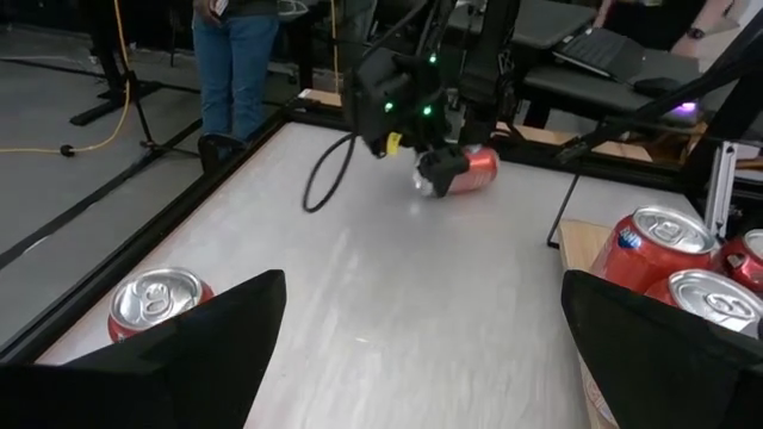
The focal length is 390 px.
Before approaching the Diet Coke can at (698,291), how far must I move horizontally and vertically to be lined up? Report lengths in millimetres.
175 mm right, 62 mm down
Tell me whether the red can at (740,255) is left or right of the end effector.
right
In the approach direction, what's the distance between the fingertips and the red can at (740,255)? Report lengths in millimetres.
151 mm
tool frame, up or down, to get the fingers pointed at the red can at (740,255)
down
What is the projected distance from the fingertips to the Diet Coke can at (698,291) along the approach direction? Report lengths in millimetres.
101 mm
